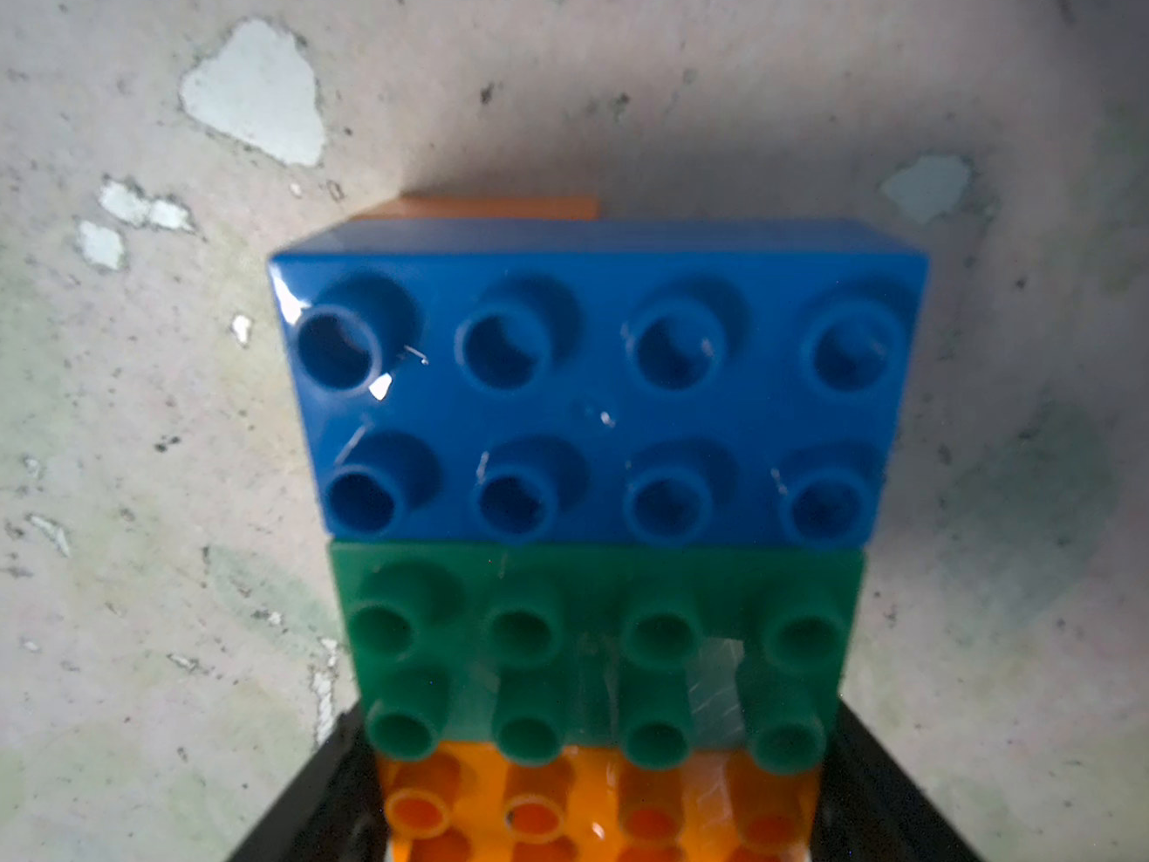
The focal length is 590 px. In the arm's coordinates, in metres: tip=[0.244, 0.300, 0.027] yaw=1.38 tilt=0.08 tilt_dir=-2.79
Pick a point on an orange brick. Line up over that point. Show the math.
Orange brick: at (595, 822)
Going straight down, the gripper lands at: (582, 710)
Offset right in the image ≈ 0.002 m
Offset up in the image ≈ -0.002 m
Image right, in the arm's axes = (cos(yaw), sin(yaw)) = (cos(1.38), sin(1.38)) = (0.190, 0.982)
Image up, in the arm's axes = (-sin(yaw), cos(yaw)) = (-0.982, 0.190)
Move = offset right × image right + offset up × image up = 0.002 × (0.190, 0.982) + (-0.002) × (-0.982, 0.190) = (0.002, 0.002) m
New position = tip + move = (0.244, 0.300) + (0.002, 0.002) = (0.246, 0.302) m
Length of the move = √(0.002² + 0.002²) = 0.003 m
Lined up before the move (within 0.02 m)? 0.003 < 0.02, so yes
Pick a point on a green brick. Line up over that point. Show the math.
Green brick: at (595, 641)
Going straight down, the gripper lands at: (582, 710)
Offset right in the image ≈ 0.003 m
Offset up in the image ≈ 0.029 m
Image right, in the arm's axes = (cos(yaw), sin(yaw)) = (cos(1.38), sin(1.38)) = (0.190, 0.982)
Image up, in the arm's axes = (-sin(yaw), cos(yaw)) = (-0.982, 0.190)
Move = offset right × image right + offset up × image up = 0.003 × (0.190, 0.982) + 0.029 × (-0.982, 0.190) = (-0.028, 0.008) m
New position = tip + move = (0.244, 0.300) + (-0.028, 0.008) = (0.216, 0.308) m
Length of the move = √((-0.028)² + 0.008²) = 0.029 m
Lined up before the move (within 0.02 m)? 0.029 ≥ 0.02, so no
